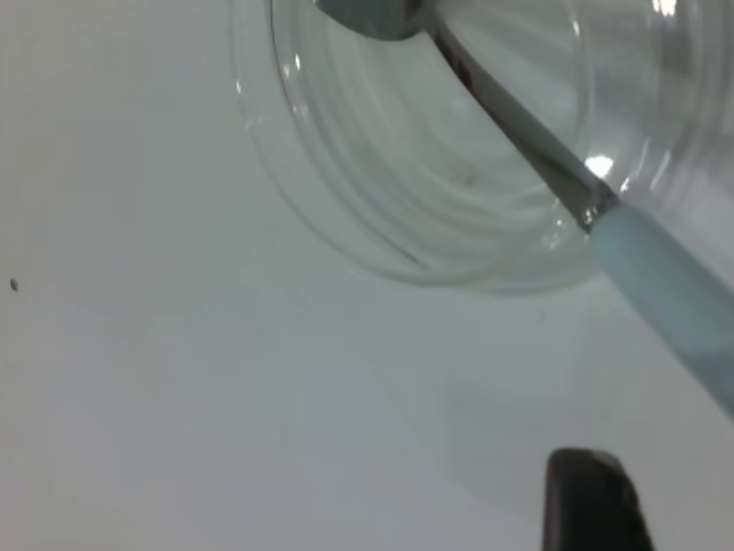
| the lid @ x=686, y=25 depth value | 16 cm |
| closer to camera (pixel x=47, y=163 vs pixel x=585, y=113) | pixel x=585, y=113 |
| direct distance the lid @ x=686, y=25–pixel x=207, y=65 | 11 cm |
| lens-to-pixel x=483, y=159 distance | 19 cm |
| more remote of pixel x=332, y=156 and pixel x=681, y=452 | pixel x=332, y=156 |
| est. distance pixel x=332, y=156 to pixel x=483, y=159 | 4 cm |
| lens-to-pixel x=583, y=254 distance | 18 cm |
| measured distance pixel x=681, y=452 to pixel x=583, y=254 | 4 cm |
